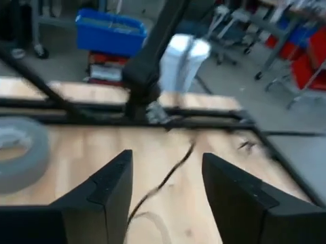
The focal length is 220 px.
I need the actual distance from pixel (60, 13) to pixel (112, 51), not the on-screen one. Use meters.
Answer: approx. 1.10 m
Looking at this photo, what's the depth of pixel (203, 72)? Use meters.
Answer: approx. 3.02 m
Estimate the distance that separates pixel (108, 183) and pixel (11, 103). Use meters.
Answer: approx. 0.51 m
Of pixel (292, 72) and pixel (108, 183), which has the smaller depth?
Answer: pixel (108, 183)
